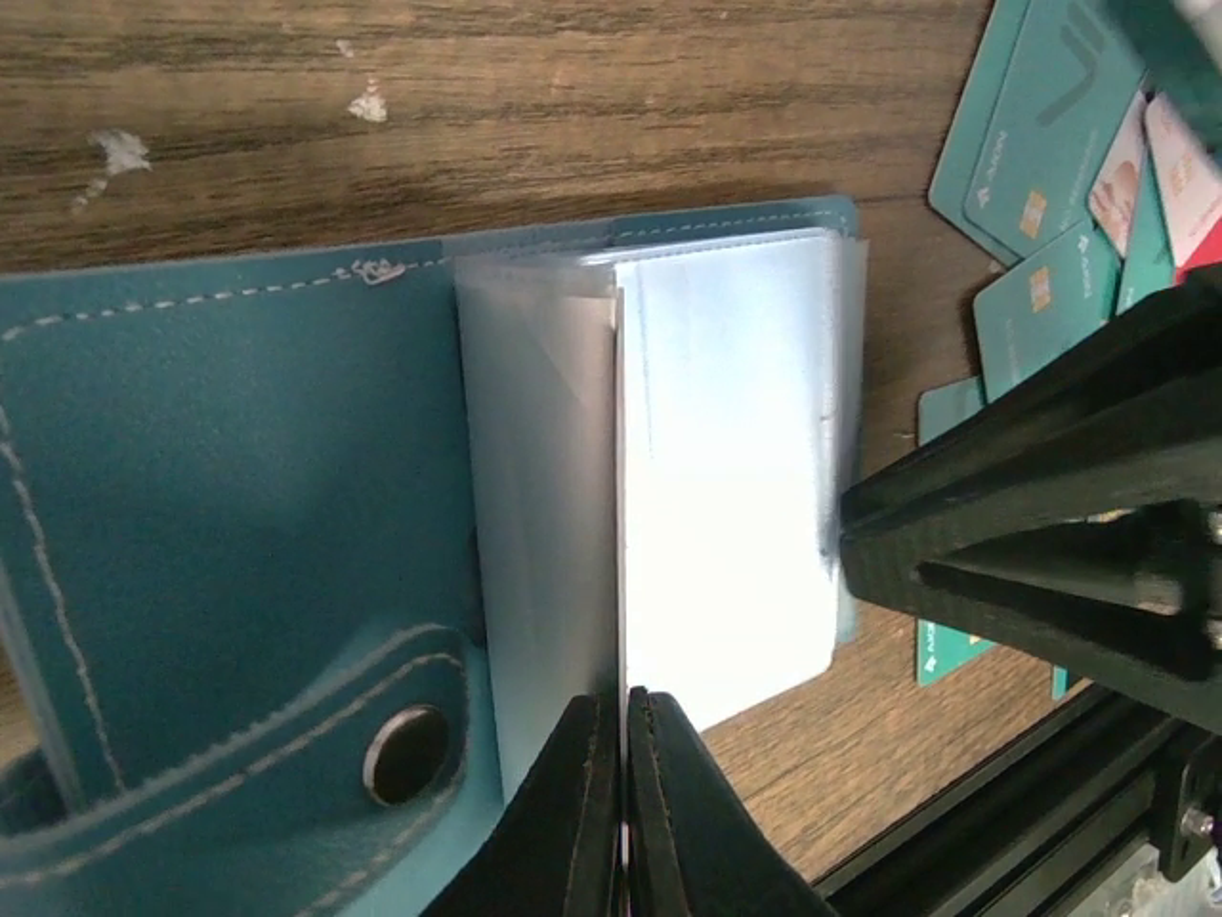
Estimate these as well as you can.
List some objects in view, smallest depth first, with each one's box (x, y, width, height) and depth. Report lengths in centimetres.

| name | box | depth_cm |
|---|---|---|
| teal leather card wallet | [0, 199, 857, 718] | 11.5 |
| white card | [456, 229, 411, 570] | 12.7 |
| teal bank card | [928, 0, 103, 266] | 17.6 |
| teal bank card | [964, 0, 180, 258] | 18.9 |
| white card | [1088, 92, 58, 166] | 20.9 |
| white card | [1146, 94, 76, 173] | 22.3 |

